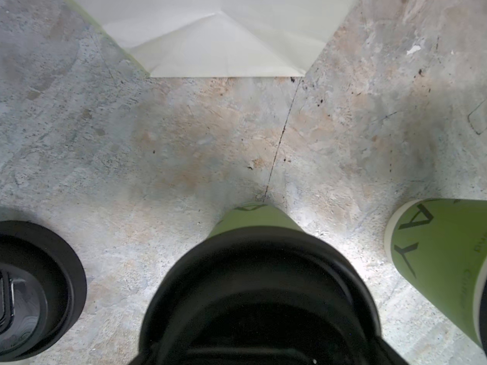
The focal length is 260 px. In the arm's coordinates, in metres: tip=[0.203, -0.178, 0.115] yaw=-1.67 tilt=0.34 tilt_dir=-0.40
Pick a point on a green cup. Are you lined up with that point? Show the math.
Green cup: pixel (445, 238)
Where the gripper would land: (264, 354)
Error right in the picture ≈ 0.108 m
Error up in the picture ≈ 0.025 m
Picture right, in the arm's axes = (cos(yaw), sin(yaw)) = (cos(-1.67), sin(-1.67)) = (-0.099, -0.995)
Picture up, in the arm's axes = (-sin(yaw), cos(yaw)) = (0.995, -0.099)
Move = error right · picture right + error up · picture up = 0.108 · (-0.099, -0.995) + 0.025 · (0.995, -0.099) = (0.014, -0.110) m
Target = tip + move = (0.203, -0.178) + (0.014, -0.110) = (0.217, -0.288) m
Length of the move = √(0.014² + (-0.110)²) = 0.111 m
Lined up (within 0.02 m)? 0.111 ≥ 0.02, so no
